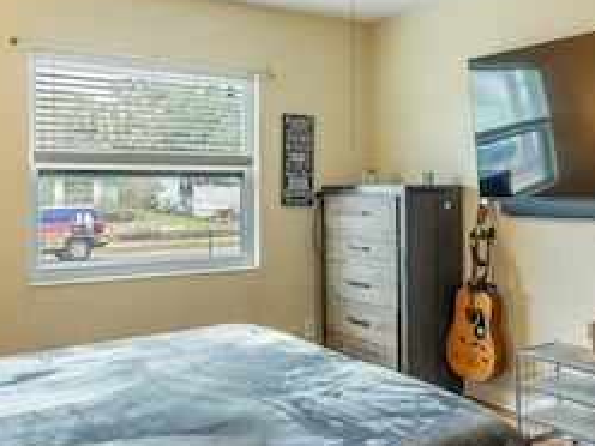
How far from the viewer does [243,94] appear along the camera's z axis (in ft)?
14.7

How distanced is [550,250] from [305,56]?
217 centimetres

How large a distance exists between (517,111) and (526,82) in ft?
0.56

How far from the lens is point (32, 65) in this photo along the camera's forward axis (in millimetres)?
3838

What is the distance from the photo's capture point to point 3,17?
3.74 meters

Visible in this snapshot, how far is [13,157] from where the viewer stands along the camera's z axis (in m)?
3.81

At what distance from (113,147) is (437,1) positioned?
2.19m

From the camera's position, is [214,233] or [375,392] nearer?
[375,392]

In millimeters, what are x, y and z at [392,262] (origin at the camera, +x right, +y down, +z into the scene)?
(581, 227, 3897)

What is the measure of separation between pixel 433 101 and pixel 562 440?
219 centimetres

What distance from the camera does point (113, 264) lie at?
414 centimetres

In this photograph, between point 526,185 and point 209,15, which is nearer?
point 526,185

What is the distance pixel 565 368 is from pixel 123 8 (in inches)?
124

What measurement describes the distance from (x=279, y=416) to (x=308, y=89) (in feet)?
9.63

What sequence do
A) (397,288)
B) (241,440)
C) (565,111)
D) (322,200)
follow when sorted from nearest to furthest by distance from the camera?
(241,440) < (565,111) < (397,288) < (322,200)

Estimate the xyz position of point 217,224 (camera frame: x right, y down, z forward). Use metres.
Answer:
(-0.48, 0.00, 4.44)

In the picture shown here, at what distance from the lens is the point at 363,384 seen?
2365 mm

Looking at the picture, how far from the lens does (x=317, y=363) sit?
8.80 ft

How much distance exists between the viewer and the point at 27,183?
12.6 feet

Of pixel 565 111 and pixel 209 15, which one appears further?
pixel 209 15

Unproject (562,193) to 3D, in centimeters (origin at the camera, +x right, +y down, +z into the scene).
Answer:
(139, -16, 329)

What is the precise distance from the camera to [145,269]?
4.20m

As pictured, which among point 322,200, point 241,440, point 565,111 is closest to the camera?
point 241,440
